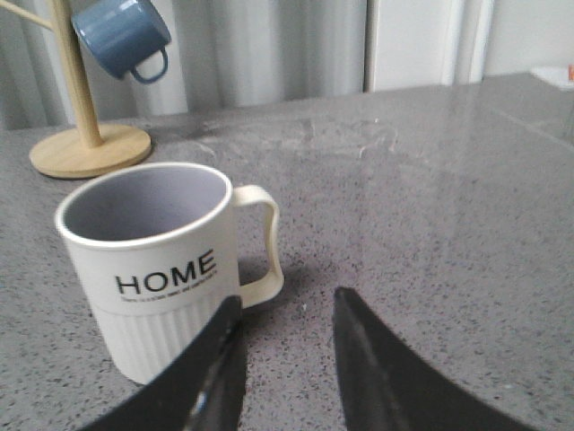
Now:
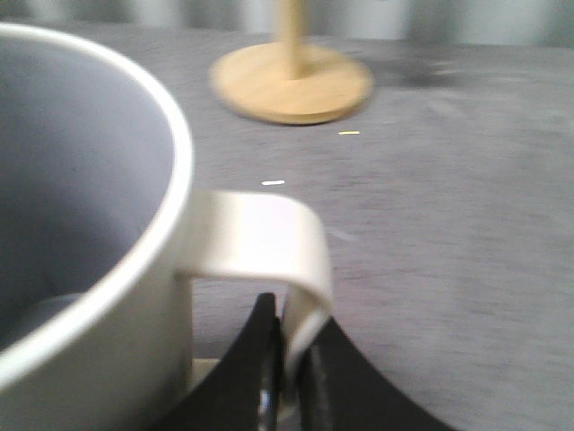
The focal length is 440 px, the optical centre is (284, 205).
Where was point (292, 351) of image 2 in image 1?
moved
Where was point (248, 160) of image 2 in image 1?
[59, 203]
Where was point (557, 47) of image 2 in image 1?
[294, 100]
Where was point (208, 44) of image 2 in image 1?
[27, 138]
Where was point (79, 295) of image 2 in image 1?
out of view
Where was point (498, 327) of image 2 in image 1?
hidden
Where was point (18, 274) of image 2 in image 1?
out of view
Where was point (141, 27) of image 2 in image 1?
out of view
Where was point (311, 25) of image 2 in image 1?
[115, 112]
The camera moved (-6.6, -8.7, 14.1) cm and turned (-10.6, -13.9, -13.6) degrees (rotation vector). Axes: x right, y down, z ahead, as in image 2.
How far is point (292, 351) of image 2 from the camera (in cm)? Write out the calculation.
Match in image 1: it moved, so can't triangulate
Estimated depth ≈ 9.2 cm
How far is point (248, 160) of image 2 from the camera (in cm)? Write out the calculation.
Match in image 1: (59, 203)
Lens distortion: small
Without the rotation = (59, 203) rotated by (10.6, 13.9, 13.6) degrees = (192, 87)
Parallax in y = 87 - 160 = -73 px
Pixels from centre = 87 - 205 = -118 px
Depth = (focal length · move down - pixels from centre · move ahead) / parallax = (440 · (-8.7) - (-118) · 14.1) / (-73) = (-3828 - (-1663.8)) / (-73) = -2164.2 / (-73) = 29.6 cm
